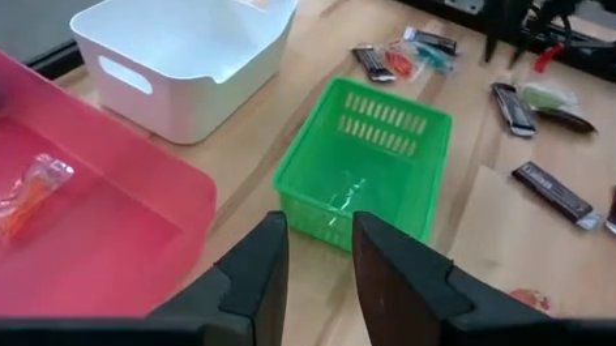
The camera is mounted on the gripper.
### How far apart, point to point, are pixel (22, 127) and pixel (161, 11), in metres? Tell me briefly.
The distance is about 0.181 meters.

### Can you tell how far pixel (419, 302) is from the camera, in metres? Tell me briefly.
The camera is 0.068 meters from pixel (419, 302).

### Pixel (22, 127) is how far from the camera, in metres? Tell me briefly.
It's about 0.355 meters away.

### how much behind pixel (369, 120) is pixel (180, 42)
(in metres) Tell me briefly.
The gap is 0.067 meters.

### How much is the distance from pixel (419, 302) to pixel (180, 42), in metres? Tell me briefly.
Somewhere around 0.466 meters.

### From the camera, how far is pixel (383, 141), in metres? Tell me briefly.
Somewhere near 0.411 meters.

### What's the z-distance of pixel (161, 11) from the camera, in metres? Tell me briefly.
Approximately 0.434 meters.

